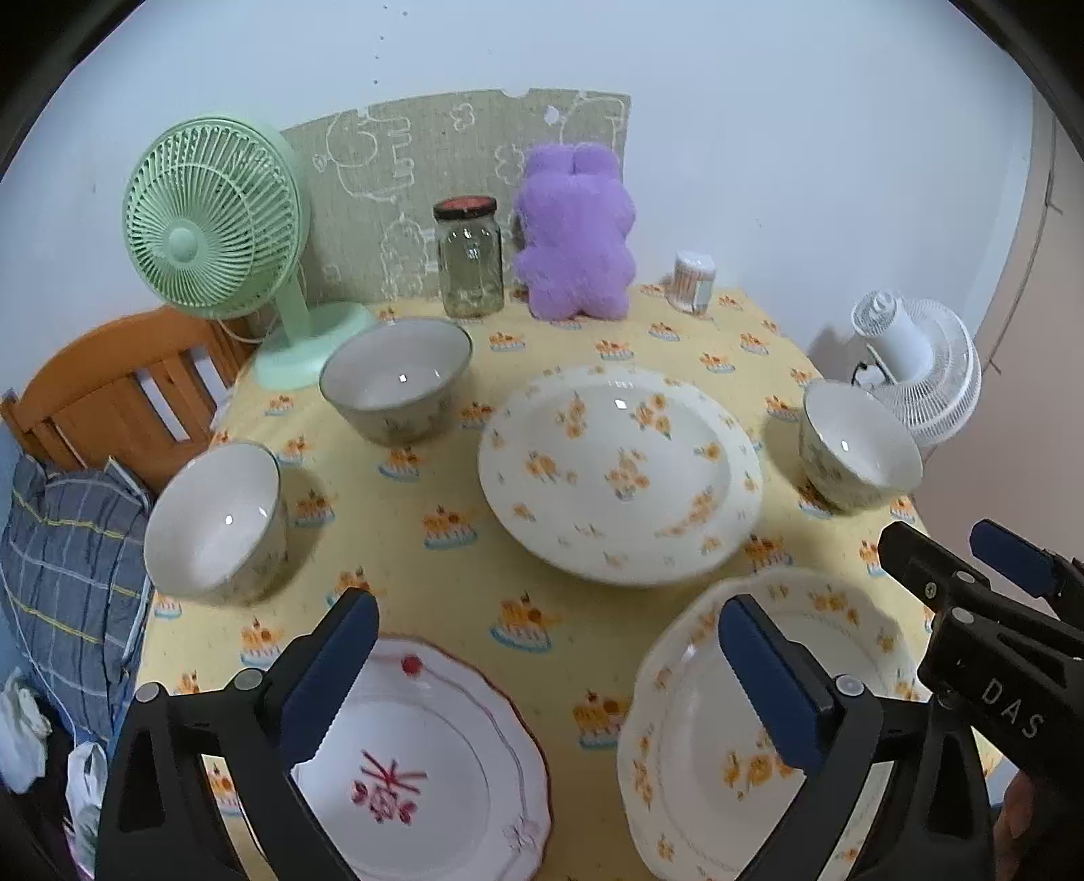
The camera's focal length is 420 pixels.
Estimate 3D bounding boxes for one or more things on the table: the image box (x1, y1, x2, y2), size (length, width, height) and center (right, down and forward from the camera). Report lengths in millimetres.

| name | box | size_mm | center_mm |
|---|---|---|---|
| white floral plate | [478, 366, 762, 586] | [197, 194, 33] | [60, 21, 300] |

